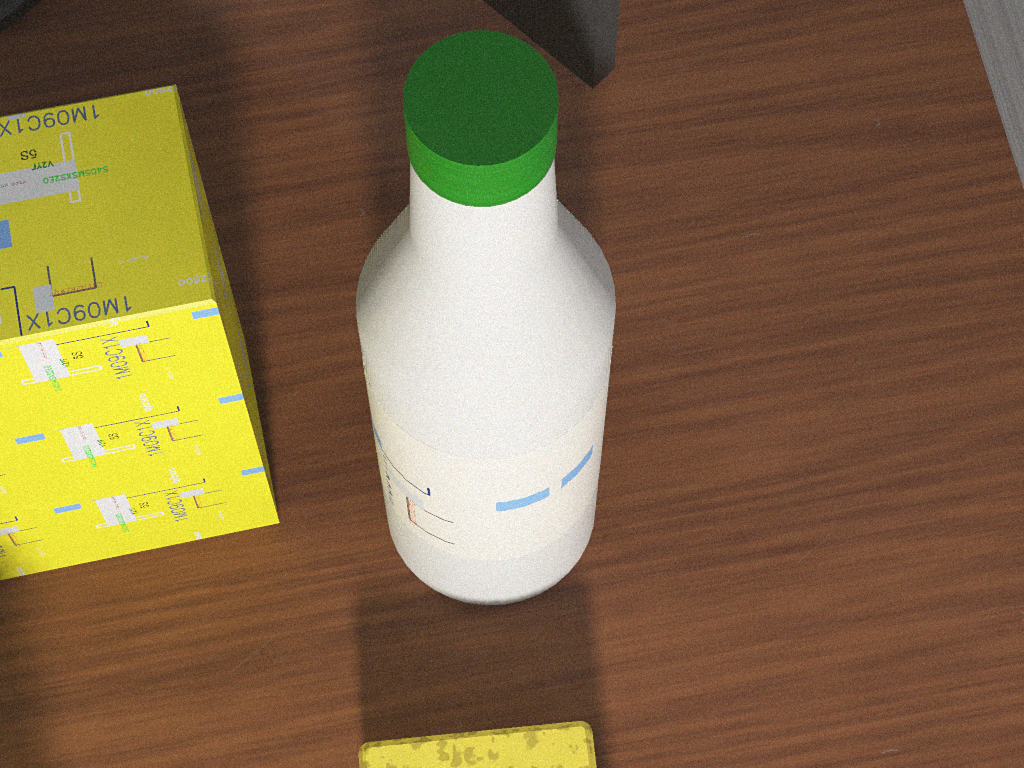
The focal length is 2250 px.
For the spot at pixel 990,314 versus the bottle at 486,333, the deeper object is the spot at pixel 990,314.
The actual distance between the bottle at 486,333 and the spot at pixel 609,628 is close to 17 centimetres.
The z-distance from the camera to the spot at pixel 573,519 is 60 centimetres.
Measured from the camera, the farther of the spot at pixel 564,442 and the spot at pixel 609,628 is the spot at pixel 609,628.
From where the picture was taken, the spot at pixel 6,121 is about 52 centimetres away.
